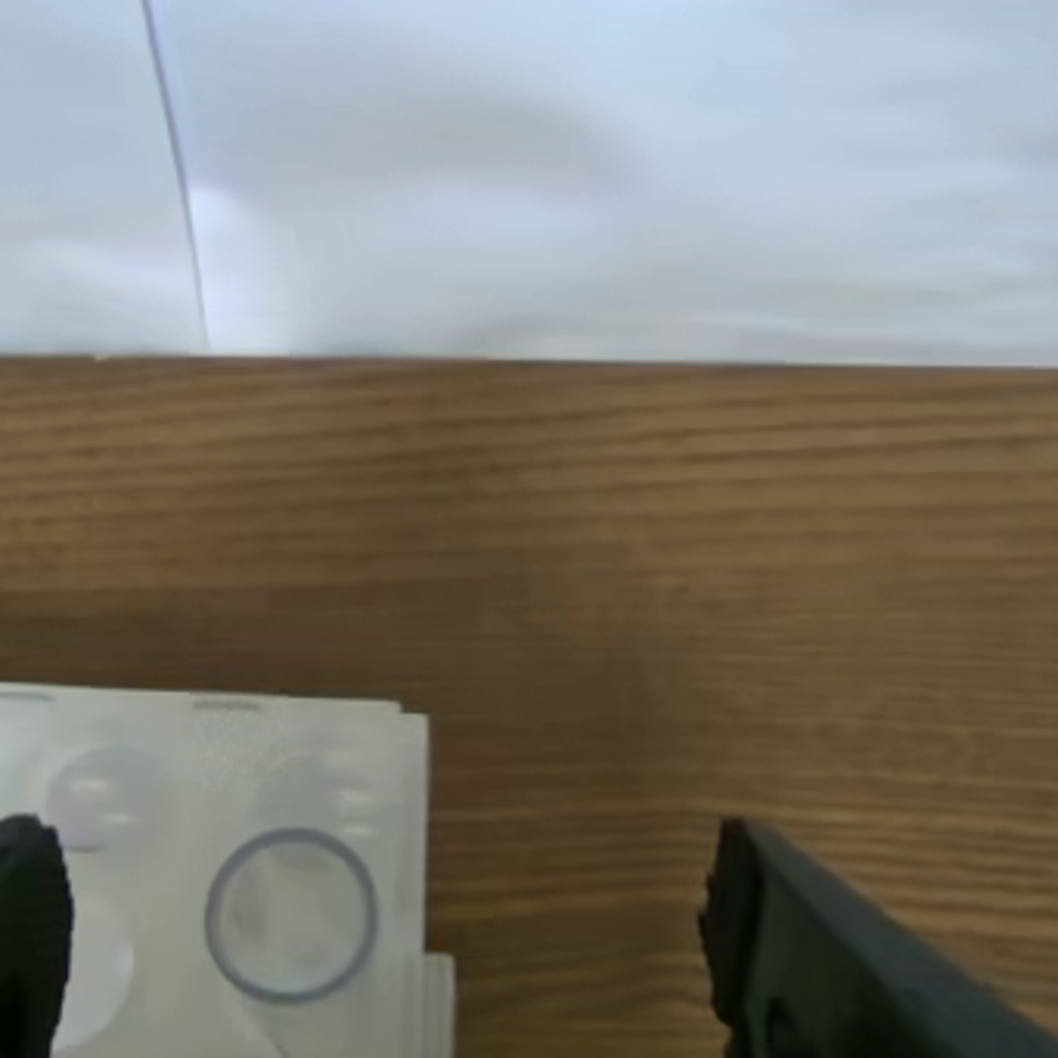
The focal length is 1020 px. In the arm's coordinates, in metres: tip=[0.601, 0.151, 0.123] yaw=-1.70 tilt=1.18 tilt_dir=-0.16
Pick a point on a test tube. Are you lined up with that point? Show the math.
Test tube: at (290, 913)
Where the gripper would land if lowered straight down: (391, 965)
Offset right in the picture ≈ -0.014 m
Offset up in the picture ≈ 0.006 m
Picture right, in the arm's axes = (cos(yaw), sin(yaw)) = (cos(-1.70), sin(-1.70)) = (-0.129, -0.992)
Picture up, in the arm's axes = (-sin(yaw), cos(yaw)) = (0.992, -0.129)
Move = offset right × picture right + offset up × picture up = -0.014 × (-0.129, -0.992) + 0.006 × (0.992, -0.129) = (0.008, 0.013) m
New position = tip + move = (0.601, 0.151) + (0.008, 0.013) = (0.609, 0.164) m
Distance to move = √(0.008² + 0.013²) = 0.015 m
Lined up (within 0.02 m)? 0.015 < 0.02, so yes
